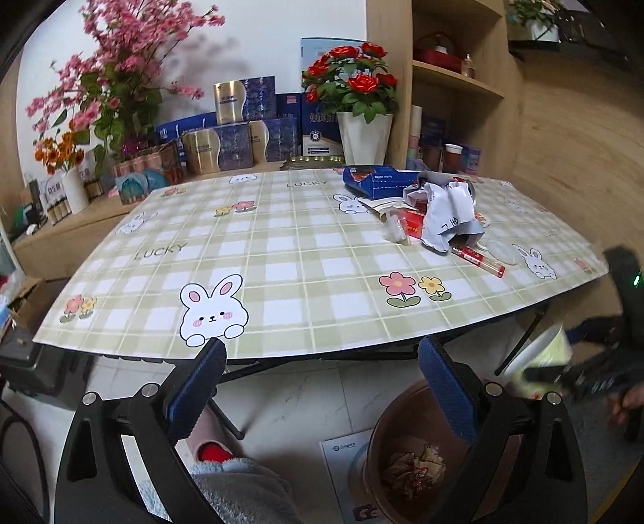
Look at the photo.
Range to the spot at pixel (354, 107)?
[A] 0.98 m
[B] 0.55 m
B

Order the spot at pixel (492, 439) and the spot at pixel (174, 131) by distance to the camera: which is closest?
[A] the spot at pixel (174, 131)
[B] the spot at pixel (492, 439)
B

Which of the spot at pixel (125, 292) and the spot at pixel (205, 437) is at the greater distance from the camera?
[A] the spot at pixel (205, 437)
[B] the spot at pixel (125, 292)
A

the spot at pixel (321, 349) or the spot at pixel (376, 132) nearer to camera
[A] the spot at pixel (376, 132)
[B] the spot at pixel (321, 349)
B

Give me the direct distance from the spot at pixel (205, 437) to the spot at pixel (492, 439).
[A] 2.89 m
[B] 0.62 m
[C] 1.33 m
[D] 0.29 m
B

